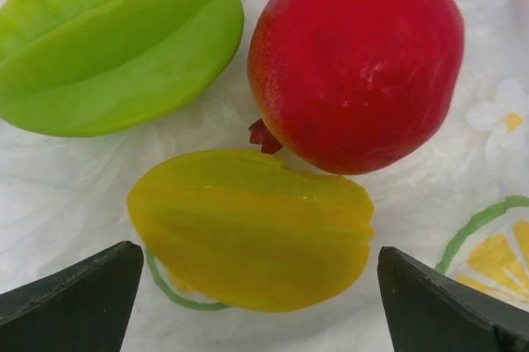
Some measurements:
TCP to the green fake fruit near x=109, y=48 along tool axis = 1.8 inches
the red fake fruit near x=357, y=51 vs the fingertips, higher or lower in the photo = Higher
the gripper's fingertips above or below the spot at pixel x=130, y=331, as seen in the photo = Above
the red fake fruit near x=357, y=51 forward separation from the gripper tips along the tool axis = 0.9 inches
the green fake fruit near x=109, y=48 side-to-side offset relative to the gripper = Left 2.0 inches
